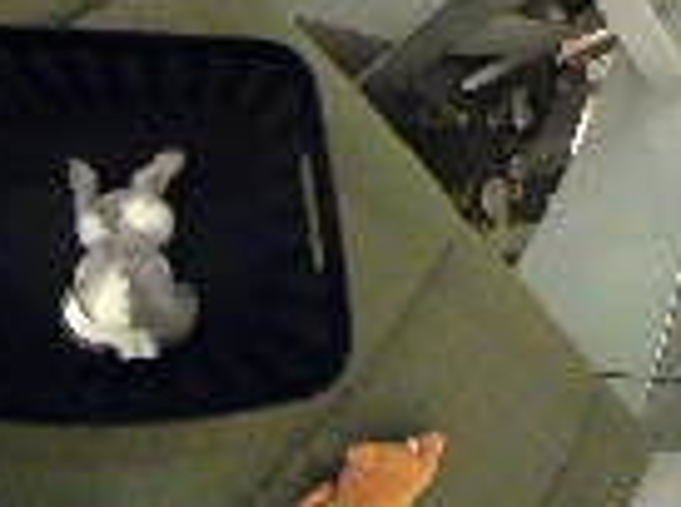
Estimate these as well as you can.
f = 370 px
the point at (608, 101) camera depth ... 4.17 meters
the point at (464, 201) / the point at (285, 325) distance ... 4.84 meters
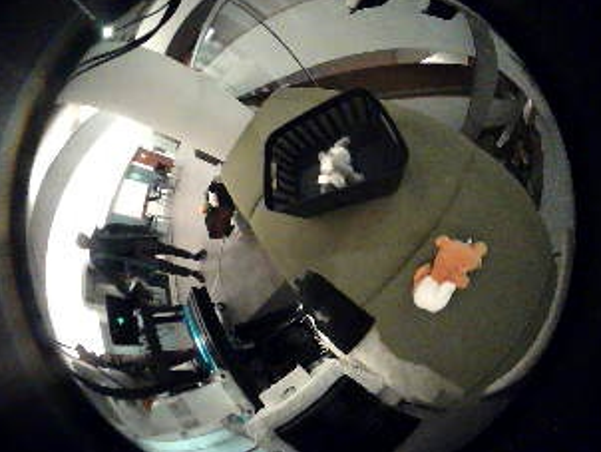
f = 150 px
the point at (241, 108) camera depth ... 0.96 meters
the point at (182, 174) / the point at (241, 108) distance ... 4.40 meters
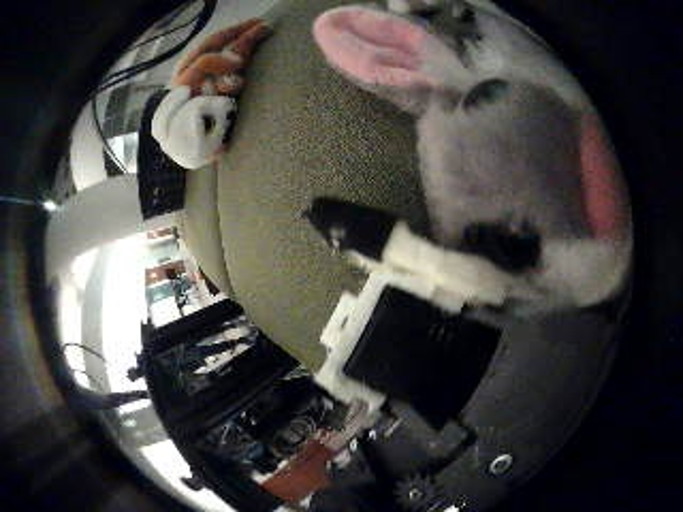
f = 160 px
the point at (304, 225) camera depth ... 0.11 meters
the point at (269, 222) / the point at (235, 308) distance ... 0.39 meters
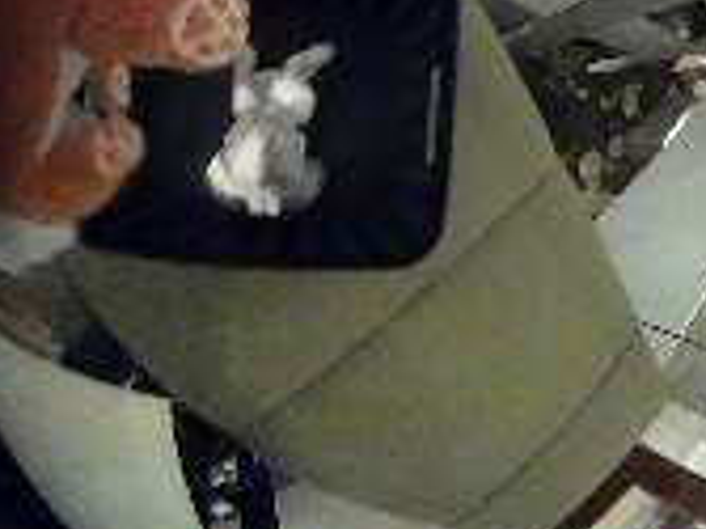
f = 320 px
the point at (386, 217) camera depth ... 0.39 meters
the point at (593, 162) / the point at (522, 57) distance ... 2.17 meters
